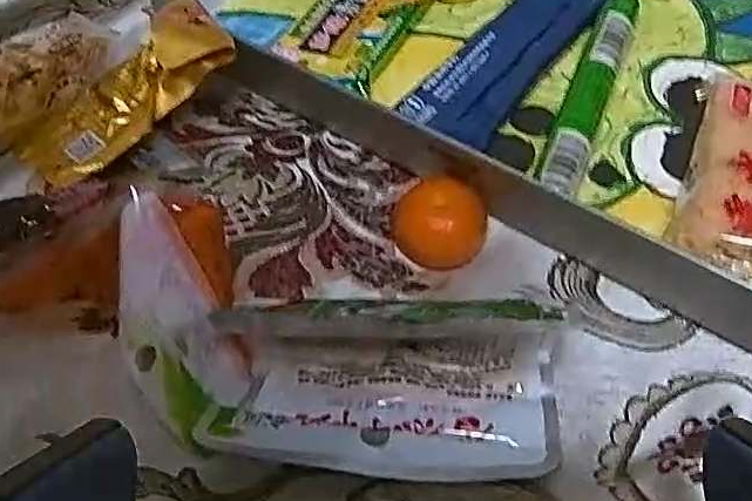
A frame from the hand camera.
The span of the small orange at (439, 224) from edge to edge is 0.034 m.
From the viewpoint of this photo, the small orange at (439, 224) is 0.314 m away.
